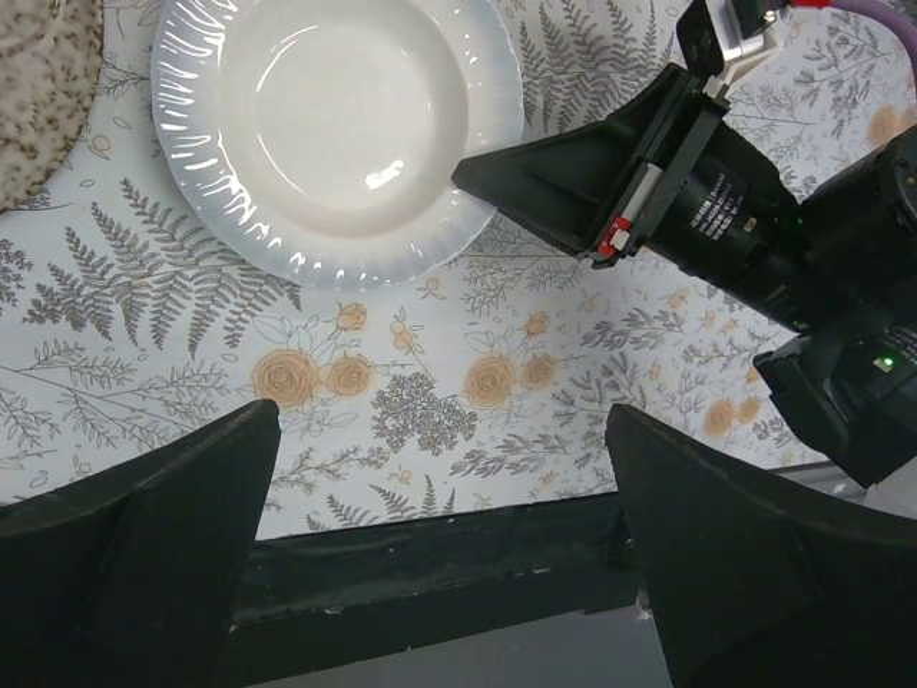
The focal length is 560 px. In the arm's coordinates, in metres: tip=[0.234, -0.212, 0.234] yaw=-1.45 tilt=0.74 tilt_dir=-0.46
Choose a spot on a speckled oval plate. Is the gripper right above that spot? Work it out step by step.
Speckled oval plate: at (49, 36)
Spot straight below the gripper: (284, 290)
Gap right in the image ~ -0.099 m
Gap up in the image ~ 0.126 m
Image right, in the arm's axes = (cos(yaw), sin(yaw)) = (cos(-1.45), sin(-1.45)) = (0.121, -0.993)
Image up, in the arm's axes = (-sin(yaw), cos(yaw)) = (0.993, 0.121)
Move = gap right * image right + gap up * image up = -0.099 * (0.121, -0.993) + 0.126 * (0.993, 0.121) = (0.113, 0.114) m
Target = tip + move = (0.234, -0.212) + (0.113, 0.114) = (0.347, -0.098) m
Distance to move = sqrt(0.113**2 + 0.114**2) = 0.161 m
Lined up (within 0.02 m)? 0.161 >= 0.02, so no
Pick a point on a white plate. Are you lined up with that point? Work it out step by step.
White plate: at (320, 121)
Spot straight below the gripper: (284, 290)
Gap right in the image ~ 0.021 m
Gap up in the image ~ 0.094 m
Image right, in the arm's axes = (cos(yaw), sin(yaw)) = (cos(-1.45), sin(-1.45)) = (0.121, -0.993)
Image up, in the arm's axes = (-sin(yaw), cos(yaw)) = (0.993, 0.121)
Move = gap right * image right + gap up * image up = 0.021 * (0.121, -0.993) + 0.094 * (0.993, 0.121) = (0.096, -0.009) m
Target = tip + move = (0.234, -0.212) + (0.096, -0.009) = (0.330, -0.221) m
Distance to move = sqrt(0.096**2 + (-0.009)**2) = 0.096 m
Lined up (within 0.02 m)? 0.096 >= 0.02, so no
